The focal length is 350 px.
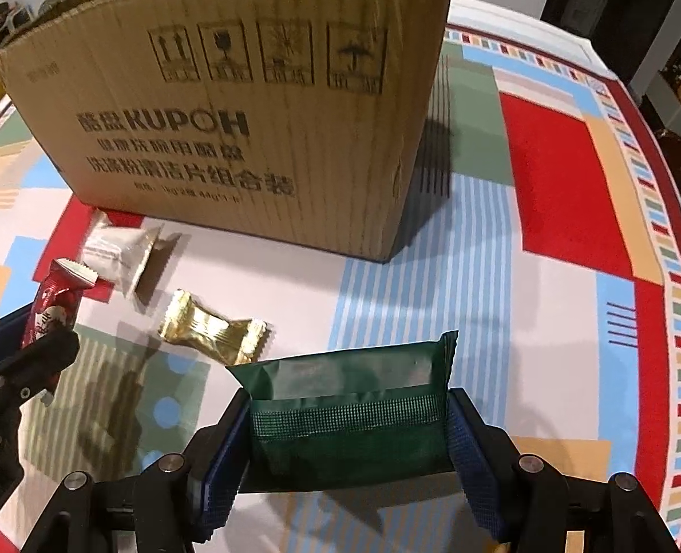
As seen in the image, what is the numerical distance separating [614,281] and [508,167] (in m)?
0.115

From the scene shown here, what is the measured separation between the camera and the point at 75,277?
0.125 metres

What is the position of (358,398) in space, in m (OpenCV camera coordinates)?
(0.006, 0.039, 0.107)

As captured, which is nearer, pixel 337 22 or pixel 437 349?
pixel 337 22

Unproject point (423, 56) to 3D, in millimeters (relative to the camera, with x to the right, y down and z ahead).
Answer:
(23, -63, 85)

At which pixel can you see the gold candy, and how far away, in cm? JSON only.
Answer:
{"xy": [210, 327], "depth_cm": 17.6}

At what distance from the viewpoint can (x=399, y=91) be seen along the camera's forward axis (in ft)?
0.315

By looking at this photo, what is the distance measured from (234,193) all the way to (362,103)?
8.7 cm

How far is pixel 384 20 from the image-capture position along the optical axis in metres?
0.076

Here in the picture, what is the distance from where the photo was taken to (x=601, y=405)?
159 mm

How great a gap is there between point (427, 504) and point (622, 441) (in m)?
0.133

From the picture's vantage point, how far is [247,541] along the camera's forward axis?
135 millimetres

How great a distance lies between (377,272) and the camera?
0.198m

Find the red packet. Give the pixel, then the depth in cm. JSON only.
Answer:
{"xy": [53, 305], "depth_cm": 11.4}

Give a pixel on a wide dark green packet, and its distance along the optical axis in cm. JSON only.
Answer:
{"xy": [345, 418], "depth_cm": 10.5}

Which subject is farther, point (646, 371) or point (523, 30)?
point (523, 30)

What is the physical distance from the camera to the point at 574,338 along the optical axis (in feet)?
0.585

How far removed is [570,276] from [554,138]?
0.144 metres

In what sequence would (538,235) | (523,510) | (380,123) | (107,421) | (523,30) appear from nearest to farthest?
1. (523,510)
2. (380,123)
3. (107,421)
4. (538,235)
5. (523,30)

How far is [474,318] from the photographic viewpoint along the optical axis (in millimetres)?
185
